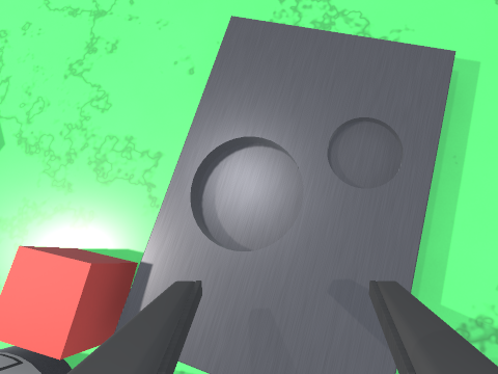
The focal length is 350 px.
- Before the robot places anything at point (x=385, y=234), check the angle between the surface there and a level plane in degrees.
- Approx. 0 deg.
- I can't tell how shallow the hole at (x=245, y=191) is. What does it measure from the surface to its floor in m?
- Approx. 0.01 m.
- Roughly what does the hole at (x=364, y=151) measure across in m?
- Approx. 0.03 m.
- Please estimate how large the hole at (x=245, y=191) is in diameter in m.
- Approx. 0.05 m.
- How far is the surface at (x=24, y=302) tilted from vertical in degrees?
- Approx. 90 deg.
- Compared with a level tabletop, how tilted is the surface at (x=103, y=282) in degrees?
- Approx. 90 deg.
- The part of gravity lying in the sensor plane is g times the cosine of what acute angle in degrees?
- Approx. 72 deg.
